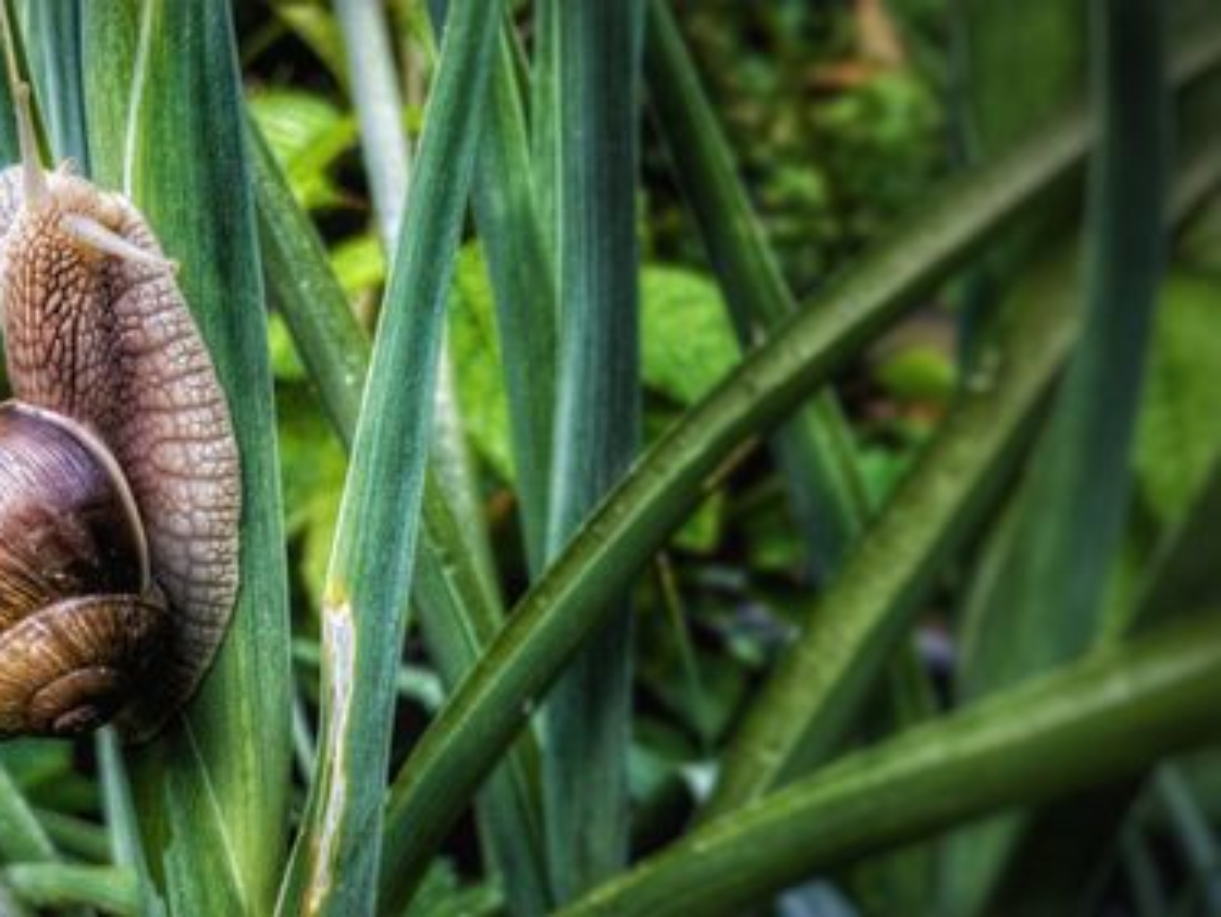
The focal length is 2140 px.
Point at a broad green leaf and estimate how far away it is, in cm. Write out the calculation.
Position in the image: (690, 471)
Opposite edges: (383, 869), (1075, 112)
Span in pixels = sqrt((1075 - 383)^2 + (869 - 112)^2) = 1026 px
Actual span: about 12.5 cm
Distance from the camera = focal length * actual span / span in pixels = 2140 * 12.5 / 1026 = 26.1 cm
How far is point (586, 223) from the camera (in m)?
0.27
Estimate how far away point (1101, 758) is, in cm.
20.5
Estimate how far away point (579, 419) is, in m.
0.27
